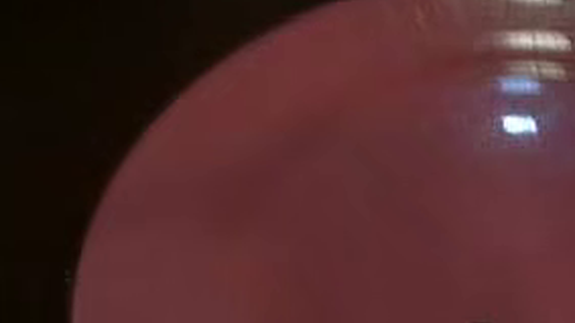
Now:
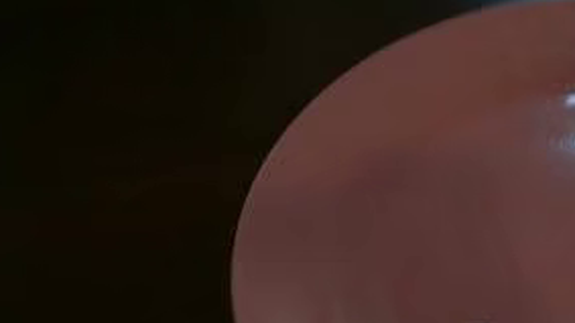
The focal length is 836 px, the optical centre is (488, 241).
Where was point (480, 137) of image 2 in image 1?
[373, 135]
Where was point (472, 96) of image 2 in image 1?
[364, 91]
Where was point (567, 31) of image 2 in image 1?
[464, 17]
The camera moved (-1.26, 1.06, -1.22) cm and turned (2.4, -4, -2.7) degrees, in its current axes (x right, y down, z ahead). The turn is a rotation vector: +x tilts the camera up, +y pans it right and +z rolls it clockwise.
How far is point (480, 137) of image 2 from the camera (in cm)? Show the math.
Match in image 1: (373, 135)
Lens distortion: small
Corrected for the turn = (373, 135) rotated by (-2.4, 4, 2.7) degrees = (437, 167)
Shift in x = 437 − 480 = -43 px
Pixels from centre = 437 − 488 = -51 px
Depth = (focal length × move right − pixels from centre × move ahead) / shift = (836 × (-1.26) − (-51) × (-1.22)) / (-43) = (-1053.36 − 62.22) / (-43) = -1115.58 / (-43) = 25.9 cm
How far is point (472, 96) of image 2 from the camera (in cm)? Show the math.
Match in image 1: (364, 91)
Lens distortion: small
Corrected for the turn = (364, 91) rotated by (-2.4, 4, 2.7) degrees = (430, 124)
Shift in x = 430 − 472 = -42 px
Pixels from centre = 430 − 488 = -58 px
Depth = (focal length × move right − pixels from centre × move ahead) / shift = (836 × (-1.26) − (-58) × (-1.22)) / (-42) = (-1053.36 − 70.76) / (-42) = -1124.12 / (-42) = 26.8 cm
